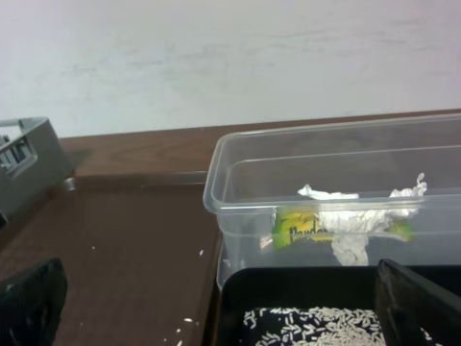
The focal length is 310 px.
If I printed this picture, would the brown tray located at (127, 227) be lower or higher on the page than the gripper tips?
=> Higher
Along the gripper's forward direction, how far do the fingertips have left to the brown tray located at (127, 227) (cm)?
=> 25.3 cm
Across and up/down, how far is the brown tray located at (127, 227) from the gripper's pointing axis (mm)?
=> Left: 112 mm and down: 154 mm
